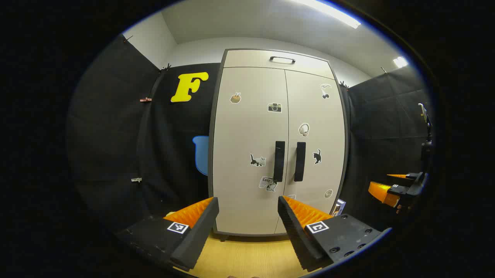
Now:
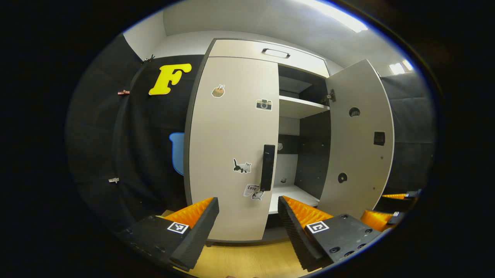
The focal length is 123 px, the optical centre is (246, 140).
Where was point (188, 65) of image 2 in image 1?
[205, 74]
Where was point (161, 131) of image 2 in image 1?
[185, 135]
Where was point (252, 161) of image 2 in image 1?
[266, 156]
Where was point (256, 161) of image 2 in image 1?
[269, 156]
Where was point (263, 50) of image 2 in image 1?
[271, 58]
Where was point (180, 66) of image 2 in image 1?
[197, 75]
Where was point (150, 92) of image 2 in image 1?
[172, 100]
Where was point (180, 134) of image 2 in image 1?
[204, 137]
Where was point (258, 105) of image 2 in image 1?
[270, 108]
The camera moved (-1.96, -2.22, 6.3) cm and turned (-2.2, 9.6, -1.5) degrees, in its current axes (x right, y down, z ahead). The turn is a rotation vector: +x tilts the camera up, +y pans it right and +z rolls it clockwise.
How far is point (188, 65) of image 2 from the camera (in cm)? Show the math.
In image 1: (205, 74)
Lens distortion: too large to triangulate
Depth ~ 68.1 cm
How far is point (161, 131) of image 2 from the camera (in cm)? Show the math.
In image 1: (185, 135)
Lens distortion: too large to triangulate
Depth ~ 65.7 cm
